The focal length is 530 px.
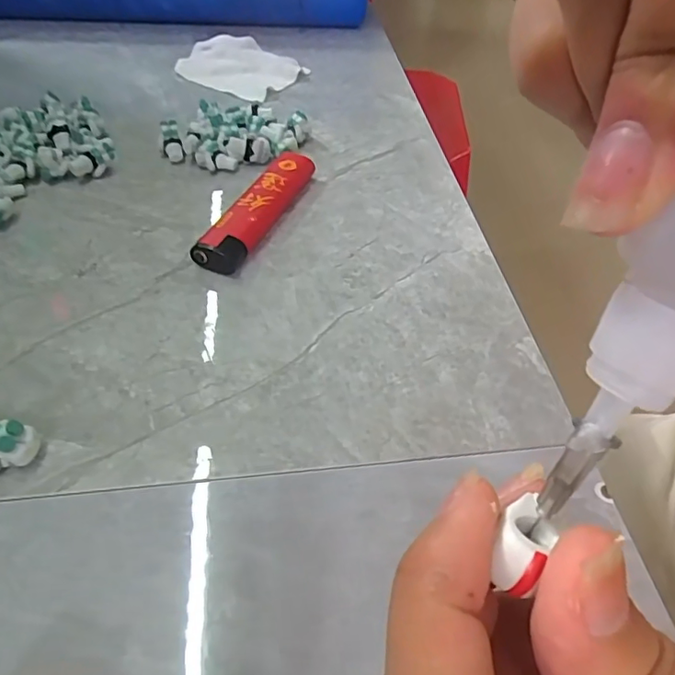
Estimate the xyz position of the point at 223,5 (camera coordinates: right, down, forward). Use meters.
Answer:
(-0.078, -0.228, 0.365)

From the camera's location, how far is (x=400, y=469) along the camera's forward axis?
0.514 feet

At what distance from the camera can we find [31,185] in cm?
23.6

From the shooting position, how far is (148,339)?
0.600 feet

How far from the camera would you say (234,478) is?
15.2 centimetres

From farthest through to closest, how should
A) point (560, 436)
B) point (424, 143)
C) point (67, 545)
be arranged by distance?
1. point (424, 143)
2. point (560, 436)
3. point (67, 545)

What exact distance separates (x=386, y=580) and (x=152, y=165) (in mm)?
214

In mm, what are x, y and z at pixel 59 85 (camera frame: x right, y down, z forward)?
(-159, -144, 303)

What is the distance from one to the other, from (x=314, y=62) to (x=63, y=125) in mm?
163

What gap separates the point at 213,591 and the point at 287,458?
4.0cm

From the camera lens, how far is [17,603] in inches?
5.06

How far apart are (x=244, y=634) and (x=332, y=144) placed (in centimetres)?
22.6

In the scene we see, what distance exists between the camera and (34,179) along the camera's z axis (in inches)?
9.34

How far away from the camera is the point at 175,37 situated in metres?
0.352

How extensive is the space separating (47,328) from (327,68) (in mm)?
245

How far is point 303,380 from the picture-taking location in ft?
0.577

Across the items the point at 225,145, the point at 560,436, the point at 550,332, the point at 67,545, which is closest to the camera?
the point at 67,545

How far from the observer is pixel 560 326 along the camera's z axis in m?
2.065

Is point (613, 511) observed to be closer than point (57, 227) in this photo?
Yes

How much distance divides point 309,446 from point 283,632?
50mm

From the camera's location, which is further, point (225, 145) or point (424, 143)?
point (424, 143)

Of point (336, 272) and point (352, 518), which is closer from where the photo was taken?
point (352, 518)

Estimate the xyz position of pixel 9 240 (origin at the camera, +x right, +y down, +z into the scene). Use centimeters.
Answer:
(-13.2, -3.9, 21.3)
